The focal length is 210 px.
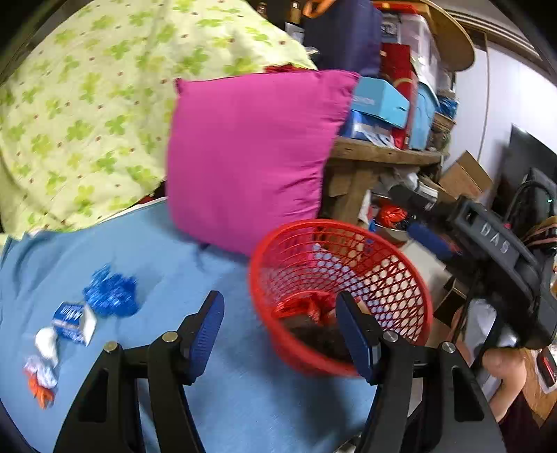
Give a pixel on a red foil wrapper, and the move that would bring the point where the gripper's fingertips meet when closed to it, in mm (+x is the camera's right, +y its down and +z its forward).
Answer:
(303, 307), offset (40, 71, 192)

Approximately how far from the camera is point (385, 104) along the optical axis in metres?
0.424

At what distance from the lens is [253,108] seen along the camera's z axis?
0.287 meters

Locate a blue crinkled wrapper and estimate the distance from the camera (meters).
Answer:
(111, 296), 0.257 meters

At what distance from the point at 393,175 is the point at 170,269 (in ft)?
3.749

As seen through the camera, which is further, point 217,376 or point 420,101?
point 420,101

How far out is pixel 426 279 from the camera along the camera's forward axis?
1044mm

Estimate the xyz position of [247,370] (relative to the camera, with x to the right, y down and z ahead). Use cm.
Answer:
(-4.2, 18.1, 25.6)

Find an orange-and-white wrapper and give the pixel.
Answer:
(40, 379)

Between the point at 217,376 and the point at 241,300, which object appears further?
the point at 241,300

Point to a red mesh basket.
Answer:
(331, 223)

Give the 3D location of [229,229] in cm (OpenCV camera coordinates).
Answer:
(-8.6, -1.8, 37.4)

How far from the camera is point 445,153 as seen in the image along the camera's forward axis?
1.292 m

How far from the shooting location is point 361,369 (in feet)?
0.226

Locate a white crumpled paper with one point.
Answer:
[47,343]

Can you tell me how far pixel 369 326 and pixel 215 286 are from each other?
0.338 m

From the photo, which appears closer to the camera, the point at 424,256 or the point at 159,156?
the point at 159,156

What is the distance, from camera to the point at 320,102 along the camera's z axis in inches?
10.13

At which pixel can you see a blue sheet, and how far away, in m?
(139, 251), 0.433 m

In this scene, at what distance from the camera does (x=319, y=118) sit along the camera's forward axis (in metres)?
0.268

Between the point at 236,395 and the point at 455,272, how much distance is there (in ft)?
0.978

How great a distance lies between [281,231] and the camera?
289 millimetres

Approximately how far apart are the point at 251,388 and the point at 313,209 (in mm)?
293
